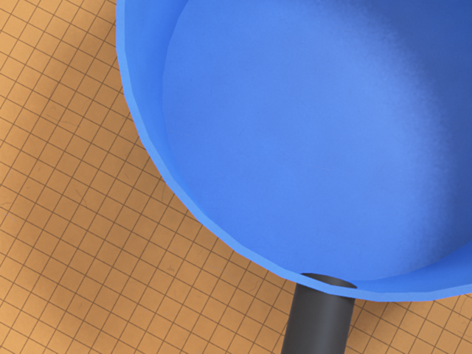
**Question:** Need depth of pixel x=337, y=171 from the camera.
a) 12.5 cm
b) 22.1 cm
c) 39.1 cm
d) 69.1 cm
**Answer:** c)

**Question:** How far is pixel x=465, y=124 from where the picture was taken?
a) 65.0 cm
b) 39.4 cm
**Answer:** b)

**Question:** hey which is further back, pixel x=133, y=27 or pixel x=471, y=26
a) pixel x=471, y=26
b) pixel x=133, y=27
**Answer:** a)

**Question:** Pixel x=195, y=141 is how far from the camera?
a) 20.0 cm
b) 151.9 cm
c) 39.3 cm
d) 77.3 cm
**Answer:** c)

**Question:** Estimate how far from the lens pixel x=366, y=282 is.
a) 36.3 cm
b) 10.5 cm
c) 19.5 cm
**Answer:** a)

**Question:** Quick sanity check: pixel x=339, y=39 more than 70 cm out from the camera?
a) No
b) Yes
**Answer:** a)

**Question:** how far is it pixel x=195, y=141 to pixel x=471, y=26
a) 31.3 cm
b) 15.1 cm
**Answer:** b)

